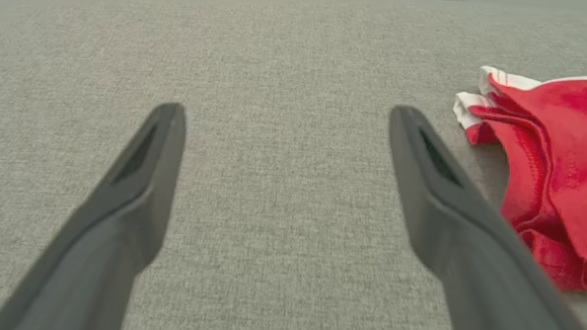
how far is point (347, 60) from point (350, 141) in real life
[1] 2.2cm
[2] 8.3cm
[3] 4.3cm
2
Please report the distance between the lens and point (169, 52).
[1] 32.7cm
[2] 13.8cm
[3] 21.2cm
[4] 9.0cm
1
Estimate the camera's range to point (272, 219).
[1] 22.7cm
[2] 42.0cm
1
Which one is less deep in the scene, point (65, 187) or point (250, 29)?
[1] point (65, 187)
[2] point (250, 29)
1
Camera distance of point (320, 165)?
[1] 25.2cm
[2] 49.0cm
1
